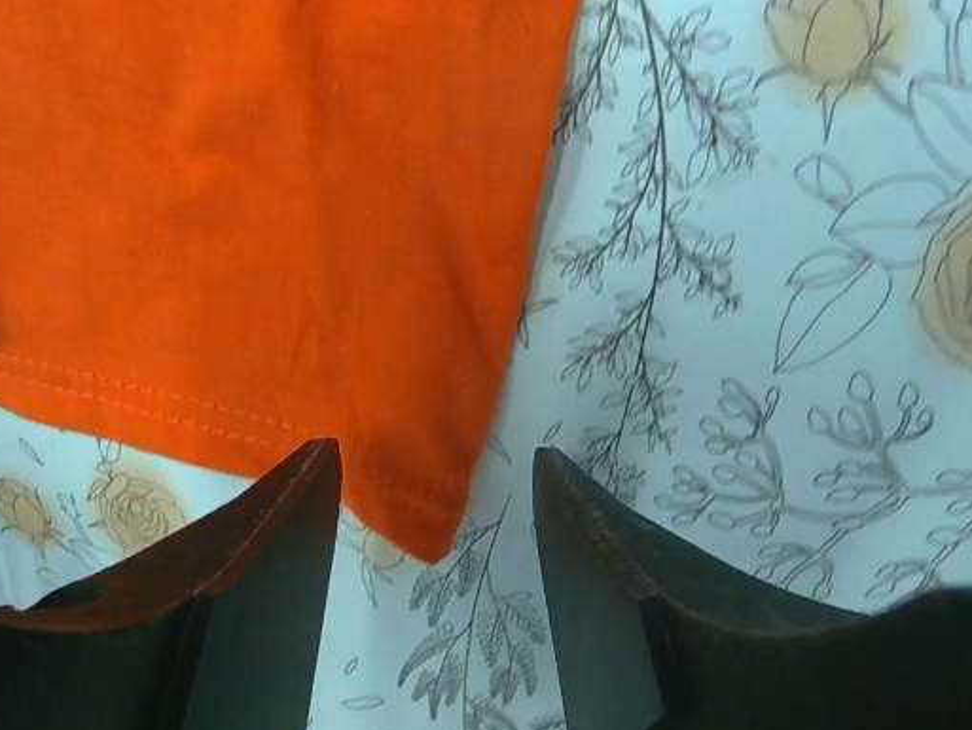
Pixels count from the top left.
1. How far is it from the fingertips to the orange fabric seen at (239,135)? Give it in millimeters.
Approximately 74 mm.
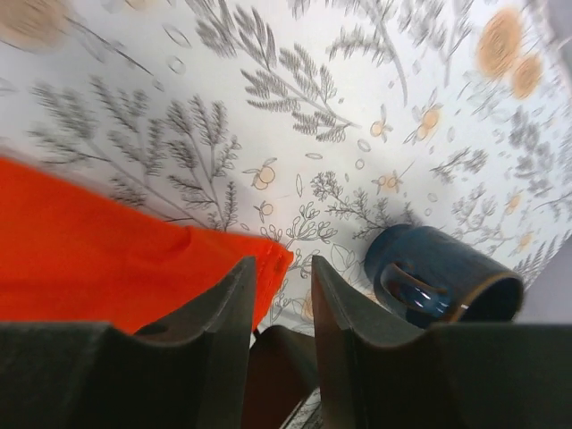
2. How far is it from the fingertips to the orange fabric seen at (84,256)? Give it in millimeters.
Approximately 93 mm.
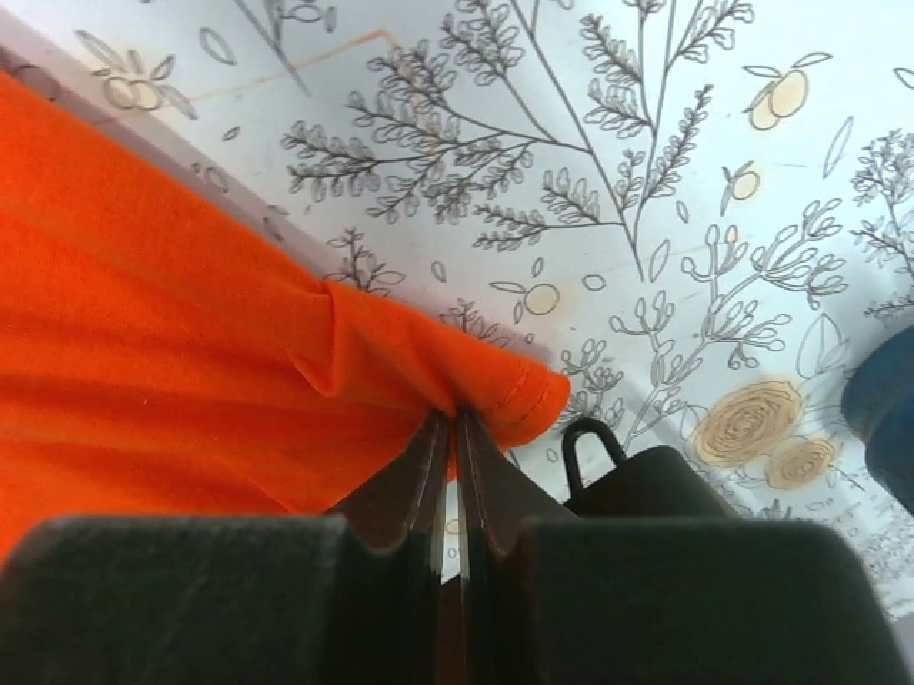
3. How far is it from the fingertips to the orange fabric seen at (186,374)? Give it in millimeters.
Approximately 65 mm.
